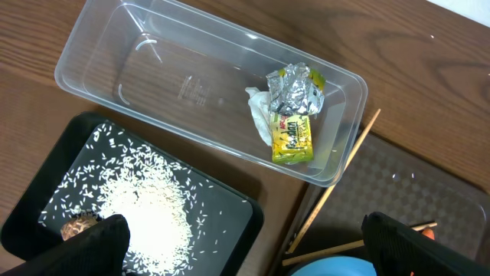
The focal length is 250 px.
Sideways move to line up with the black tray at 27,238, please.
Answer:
The left/right displacement of the black tray at 27,238 relative to the tool tip is 28 centimetres left.
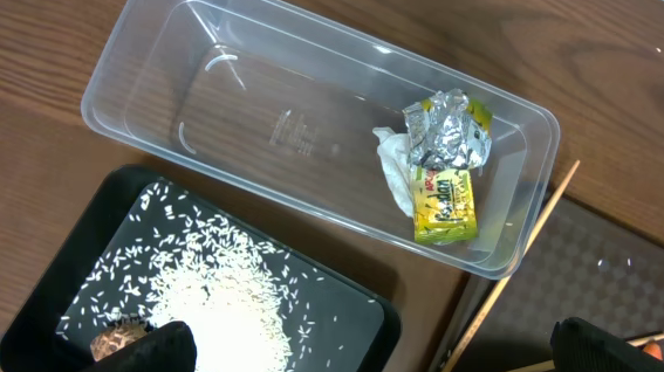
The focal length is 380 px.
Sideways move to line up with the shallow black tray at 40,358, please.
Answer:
The left/right displacement of the shallow black tray at 40,358 relative to the tool tip is 28 centimetres left.
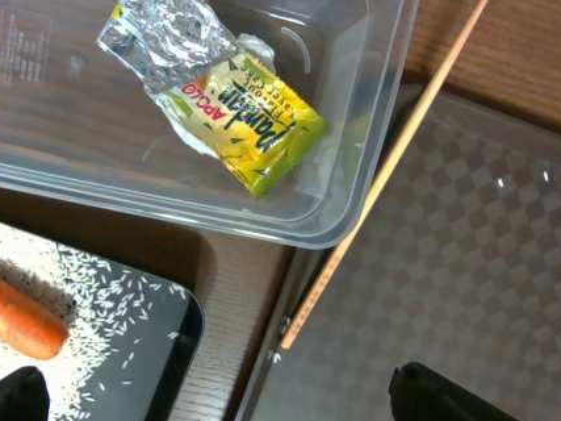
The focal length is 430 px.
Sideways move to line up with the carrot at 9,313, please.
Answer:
The left/right displacement of the carrot at 9,313 relative to the tool tip is 13 centimetres left.
